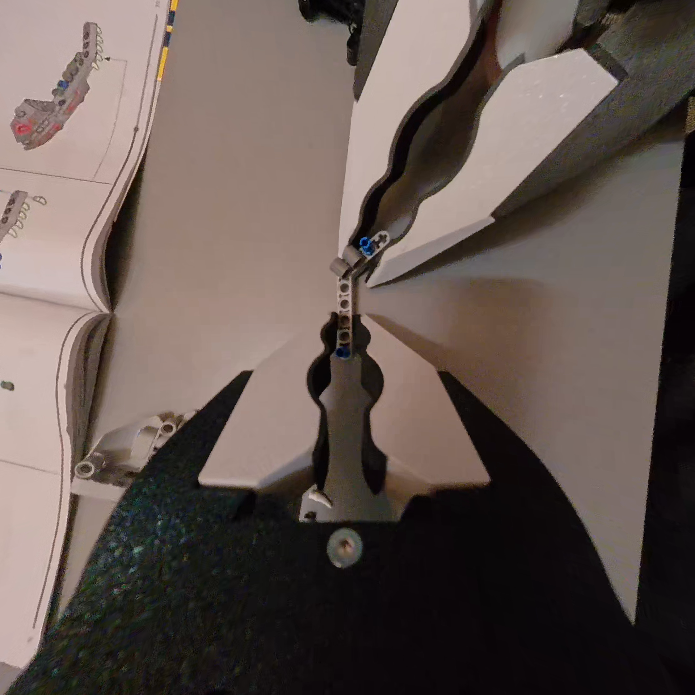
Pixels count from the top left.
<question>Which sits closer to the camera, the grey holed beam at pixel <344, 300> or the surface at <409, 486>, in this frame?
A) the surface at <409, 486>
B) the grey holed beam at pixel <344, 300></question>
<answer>A</answer>
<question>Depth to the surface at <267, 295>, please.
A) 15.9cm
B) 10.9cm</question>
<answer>A</answer>
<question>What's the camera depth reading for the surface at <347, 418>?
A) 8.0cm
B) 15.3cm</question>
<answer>B</answer>
